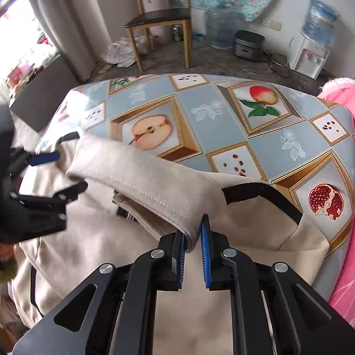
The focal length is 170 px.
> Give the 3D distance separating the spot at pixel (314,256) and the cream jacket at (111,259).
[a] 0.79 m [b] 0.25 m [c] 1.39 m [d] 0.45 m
[b]
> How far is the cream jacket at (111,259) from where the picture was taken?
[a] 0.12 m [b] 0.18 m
[b]
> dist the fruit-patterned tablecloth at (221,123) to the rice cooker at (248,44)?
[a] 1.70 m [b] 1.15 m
[b]
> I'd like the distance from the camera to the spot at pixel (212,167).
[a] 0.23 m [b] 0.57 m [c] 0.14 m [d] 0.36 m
[a]
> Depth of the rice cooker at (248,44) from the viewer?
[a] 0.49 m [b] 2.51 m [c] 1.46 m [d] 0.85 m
[d]
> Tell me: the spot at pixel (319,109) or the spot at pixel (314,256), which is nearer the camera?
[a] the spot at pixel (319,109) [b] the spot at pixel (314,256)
[b]
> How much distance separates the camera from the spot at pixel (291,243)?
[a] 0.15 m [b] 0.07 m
[a]
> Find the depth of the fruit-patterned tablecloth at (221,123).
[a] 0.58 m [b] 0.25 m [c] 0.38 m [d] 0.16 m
[b]
